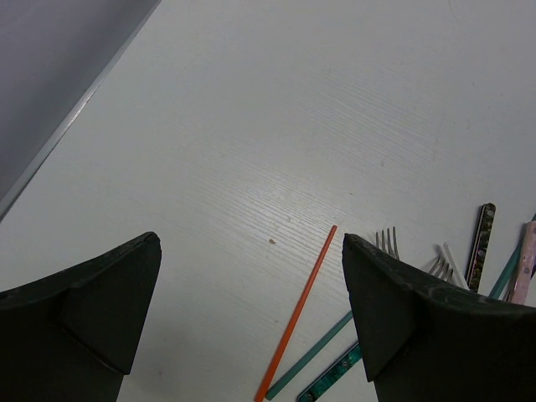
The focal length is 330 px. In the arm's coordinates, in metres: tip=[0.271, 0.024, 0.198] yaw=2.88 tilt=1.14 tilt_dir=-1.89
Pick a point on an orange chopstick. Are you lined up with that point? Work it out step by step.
Orange chopstick: pixel (266, 380)
Where the gripper would land if it went straight down: (236, 266)
Gap right in the picture ≈ 0.031 m
Gap up in the picture ≈ -0.107 m
Picture right, in the arm's axes = (cos(yaw), sin(yaw)) = (cos(2.88), sin(2.88)) = (-0.966, 0.259)
Picture up, in the arm's axes = (-sin(yaw), cos(yaw)) = (-0.259, -0.966)
Move = gap right × picture right + gap up × picture up = 0.031 × (-0.966, 0.259) + (-0.107) × (-0.259, -0.966) = (-0.002, 0.111) m
Target = tip + move = (0.271, 0.024) + (-0.002, 0.111) = (0.269, 0.135) m
Length of the move = √((-0.002)² + 0.111²) = 0.111 m
Lined up (within 0.02 m)? 0.111 ≥ 0.02, so no
